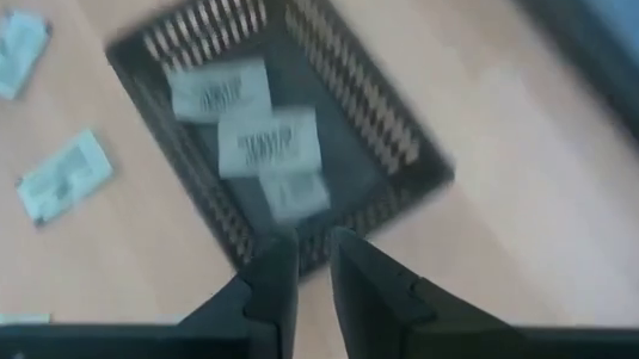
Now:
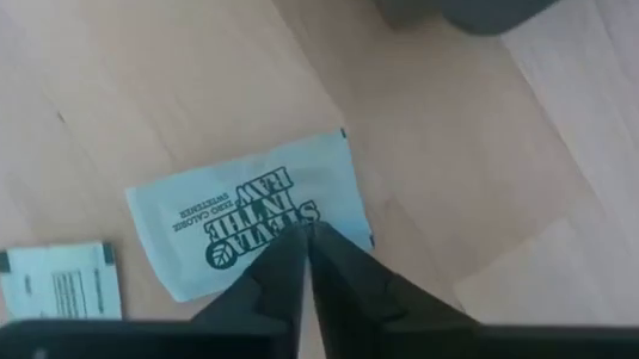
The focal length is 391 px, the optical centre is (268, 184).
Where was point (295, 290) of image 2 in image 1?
on the gripper
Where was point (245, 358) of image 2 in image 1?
on the gripper
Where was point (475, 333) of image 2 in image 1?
on the gripper
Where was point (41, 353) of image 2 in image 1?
on the gripper
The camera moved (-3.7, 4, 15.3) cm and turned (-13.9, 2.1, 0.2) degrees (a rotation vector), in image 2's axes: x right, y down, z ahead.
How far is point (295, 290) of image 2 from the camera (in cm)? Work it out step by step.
Same point in image 1: it moves with the camera, so can't triangulate
Depth ≈ 6.8 cm
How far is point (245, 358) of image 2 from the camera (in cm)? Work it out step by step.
Same point in image 1: it moves with the camera, so can't triangulate
Depth ≈ 3.5 cm
